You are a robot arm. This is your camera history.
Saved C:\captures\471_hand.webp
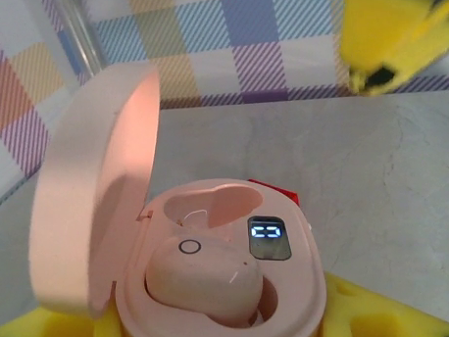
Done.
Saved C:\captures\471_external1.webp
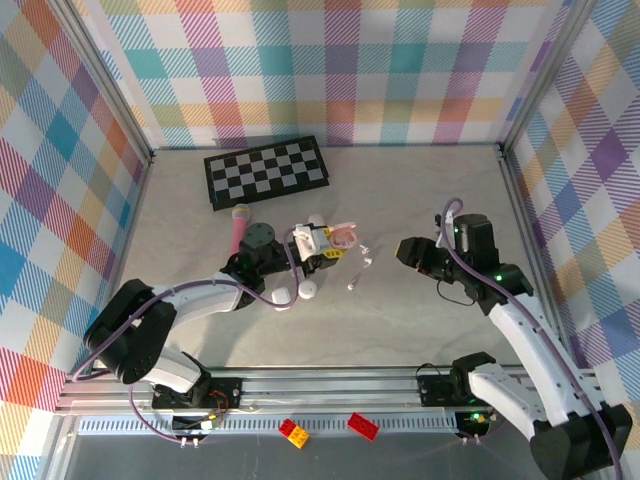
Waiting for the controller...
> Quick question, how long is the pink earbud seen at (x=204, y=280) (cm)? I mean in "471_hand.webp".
The overall length of the pink earbud seen at (x=204, y=280) works out to 2.0 cm.
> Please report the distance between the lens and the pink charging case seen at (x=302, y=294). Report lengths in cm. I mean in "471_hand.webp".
Measured from the camera, the pink charging case seen at (x=302, y=294) is 6.5 cm away.
